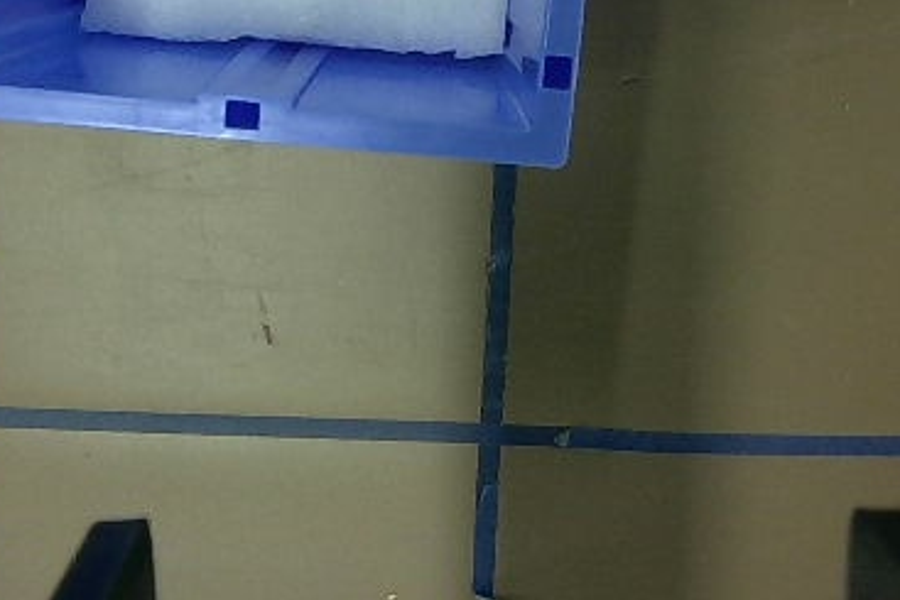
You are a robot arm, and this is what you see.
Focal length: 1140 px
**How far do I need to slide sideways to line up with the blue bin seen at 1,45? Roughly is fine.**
0.15 meters to the left, approximately.

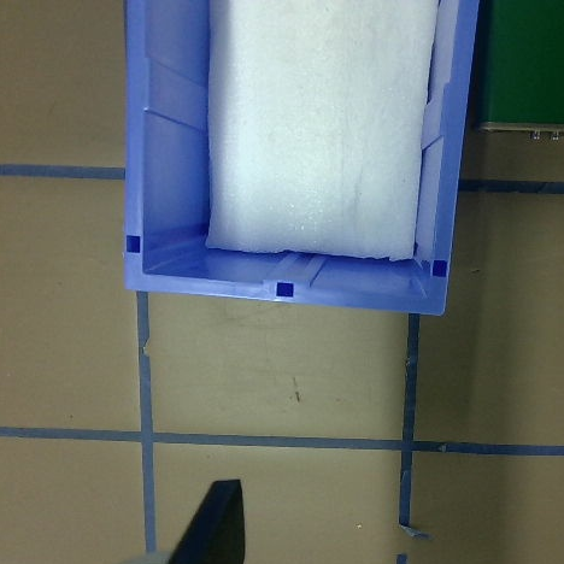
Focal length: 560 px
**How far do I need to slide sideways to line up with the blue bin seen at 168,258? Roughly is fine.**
0.15 meters to the left, approximately.

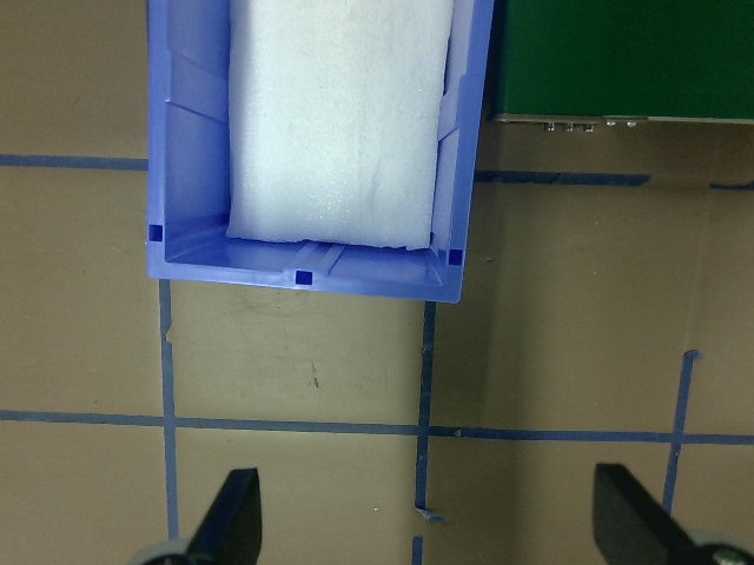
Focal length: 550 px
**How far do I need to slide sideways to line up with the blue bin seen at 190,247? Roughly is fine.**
0.15 meters to the left, approximately.

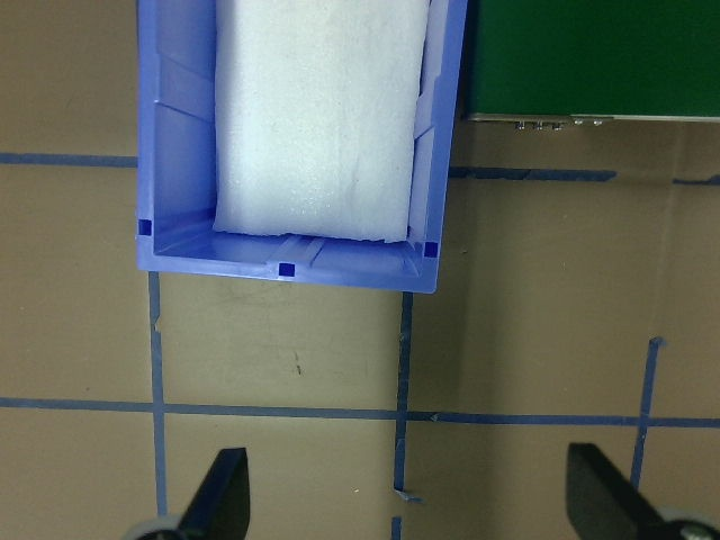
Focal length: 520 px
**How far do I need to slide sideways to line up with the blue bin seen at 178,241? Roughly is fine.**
0.15 meters to the left, approximately.

